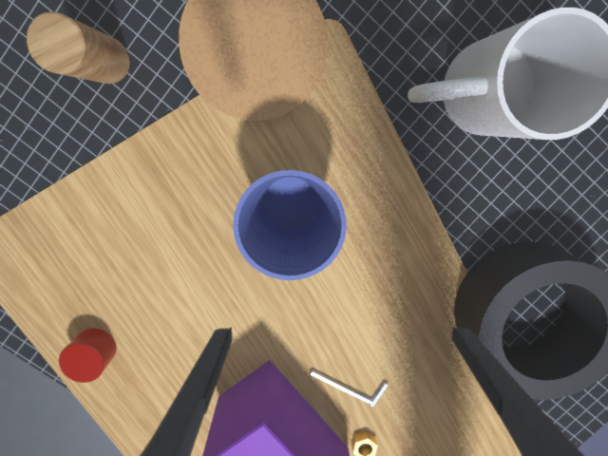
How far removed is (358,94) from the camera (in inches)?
12.03

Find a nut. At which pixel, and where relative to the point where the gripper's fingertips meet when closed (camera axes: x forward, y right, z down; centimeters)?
(361,440), offset (20.9, 3.6, 14.4)

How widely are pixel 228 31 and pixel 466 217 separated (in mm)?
222

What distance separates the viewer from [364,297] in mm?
344

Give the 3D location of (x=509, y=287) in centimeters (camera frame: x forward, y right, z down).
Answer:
(29.3, 14.2, 4.1)

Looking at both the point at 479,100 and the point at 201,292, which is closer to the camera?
the point at 479,100

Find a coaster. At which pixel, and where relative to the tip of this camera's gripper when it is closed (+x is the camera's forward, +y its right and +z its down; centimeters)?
[253, 54], offset (13.7, -4.9, -15.9)

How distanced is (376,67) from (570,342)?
25.9cm

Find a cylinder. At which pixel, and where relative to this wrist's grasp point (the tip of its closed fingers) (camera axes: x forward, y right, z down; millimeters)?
(76, 49), offset (76, -138, -136)

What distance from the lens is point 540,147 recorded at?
319 mm

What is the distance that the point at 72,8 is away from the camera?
0.288 m

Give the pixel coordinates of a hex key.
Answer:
[351, 390]

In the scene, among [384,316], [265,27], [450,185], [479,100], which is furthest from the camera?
[384,316]

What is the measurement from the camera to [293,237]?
310mm

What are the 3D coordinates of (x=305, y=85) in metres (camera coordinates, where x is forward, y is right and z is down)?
(0.299, 0.001, -0.100)

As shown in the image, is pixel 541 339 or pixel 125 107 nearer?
pixel 125 107

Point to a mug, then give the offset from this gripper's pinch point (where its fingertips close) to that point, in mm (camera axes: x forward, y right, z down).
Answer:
(535,79), offset (145, 150, -144)

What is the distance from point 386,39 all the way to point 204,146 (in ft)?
0.493

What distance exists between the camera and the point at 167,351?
351mm

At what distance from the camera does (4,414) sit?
1389 mm

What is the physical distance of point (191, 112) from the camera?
305 millimetres

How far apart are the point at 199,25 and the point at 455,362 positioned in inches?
12.95

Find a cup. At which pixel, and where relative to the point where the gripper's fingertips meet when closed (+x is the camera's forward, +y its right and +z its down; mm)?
(290, 225), offset (167, -24, -40)
